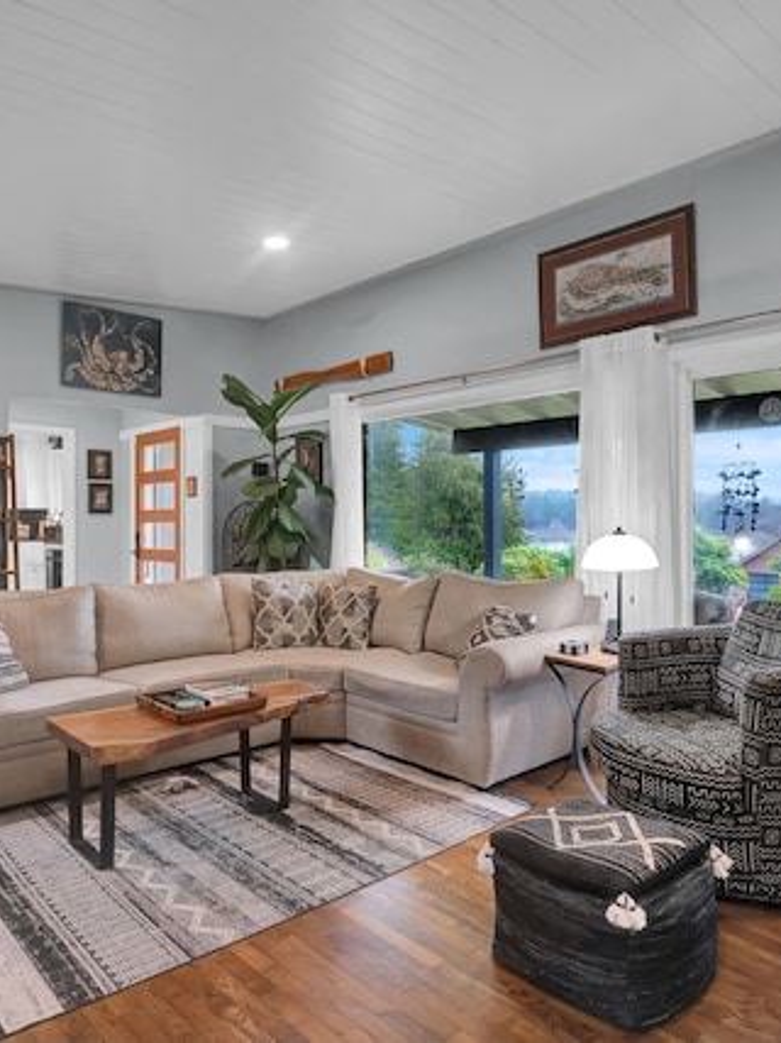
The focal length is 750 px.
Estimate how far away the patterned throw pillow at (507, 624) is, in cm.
369.5
